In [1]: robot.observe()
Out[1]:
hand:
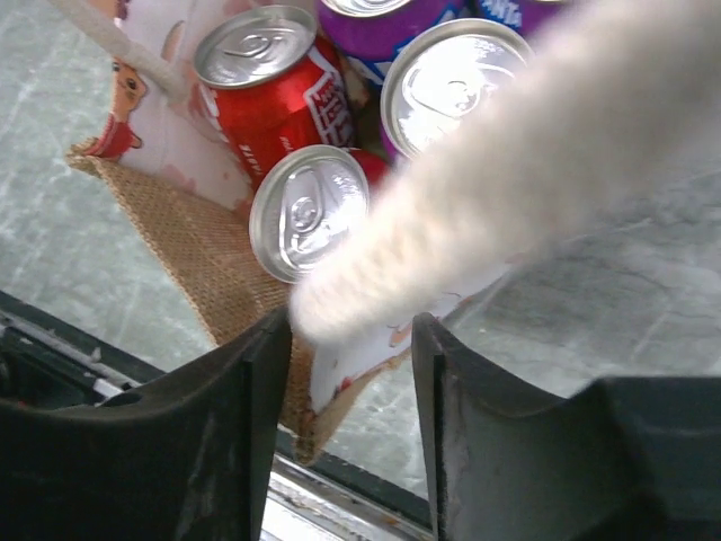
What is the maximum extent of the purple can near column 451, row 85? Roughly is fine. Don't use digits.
Two inches.
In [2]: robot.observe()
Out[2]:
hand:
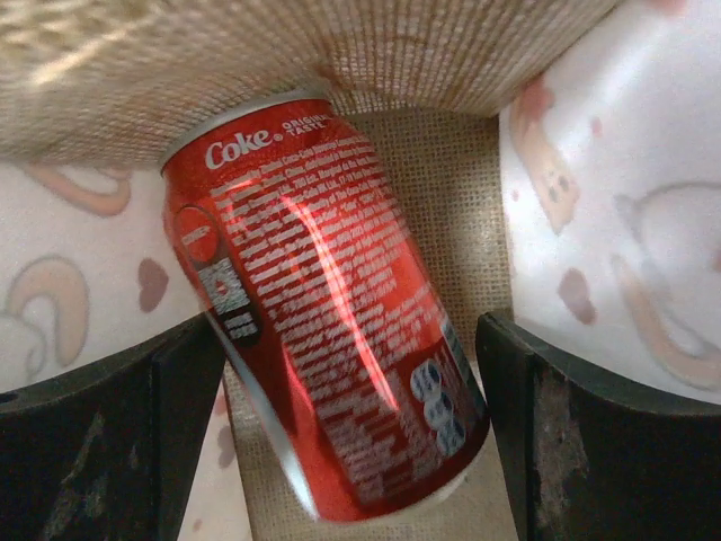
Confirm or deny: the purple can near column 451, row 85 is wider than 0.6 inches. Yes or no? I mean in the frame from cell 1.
Yes.
